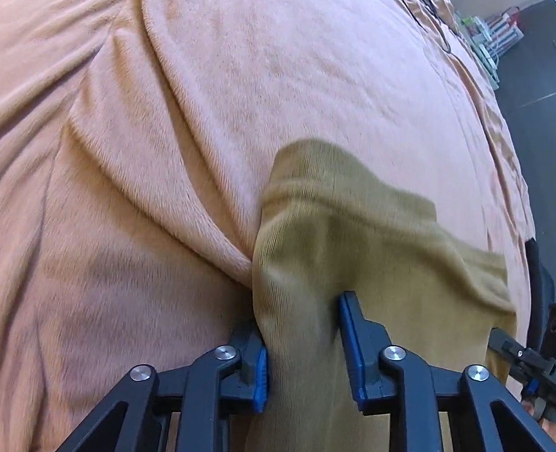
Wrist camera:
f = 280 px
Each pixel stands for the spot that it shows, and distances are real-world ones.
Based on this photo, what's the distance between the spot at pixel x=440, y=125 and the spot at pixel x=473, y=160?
about 8.2cm
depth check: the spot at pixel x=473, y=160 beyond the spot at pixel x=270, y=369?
yes
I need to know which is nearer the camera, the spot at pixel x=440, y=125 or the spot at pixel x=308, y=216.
the spot at pixel x=308, y=216
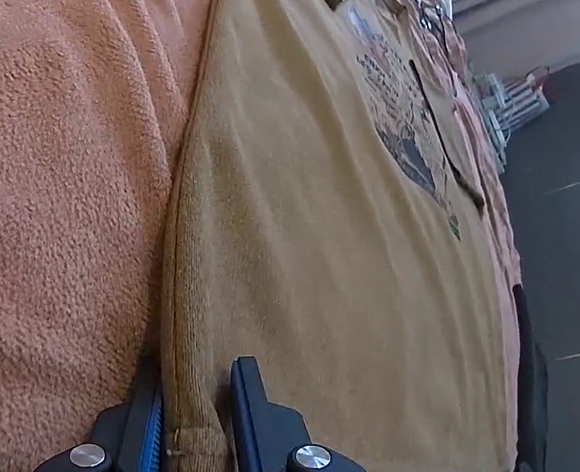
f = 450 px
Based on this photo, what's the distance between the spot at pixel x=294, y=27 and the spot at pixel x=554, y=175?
about 193.4cm
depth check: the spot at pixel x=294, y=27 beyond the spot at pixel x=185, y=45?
yes
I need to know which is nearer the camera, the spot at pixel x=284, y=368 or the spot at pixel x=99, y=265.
the spot at pixel x=99, y=265
